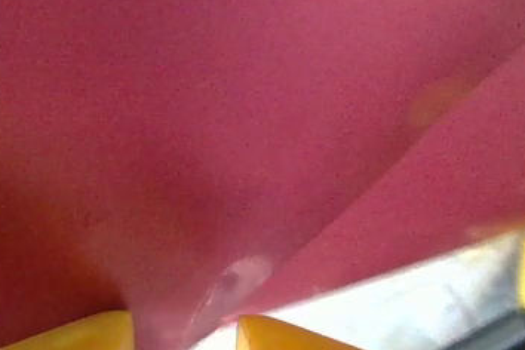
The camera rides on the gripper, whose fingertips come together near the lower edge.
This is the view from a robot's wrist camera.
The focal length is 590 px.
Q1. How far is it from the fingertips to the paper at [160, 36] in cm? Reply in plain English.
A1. About 4.9 centimeters.

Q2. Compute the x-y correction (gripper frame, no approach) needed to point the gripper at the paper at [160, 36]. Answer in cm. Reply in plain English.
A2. Shift 0.4 centimeters to the left and 4.4 centimeters up.

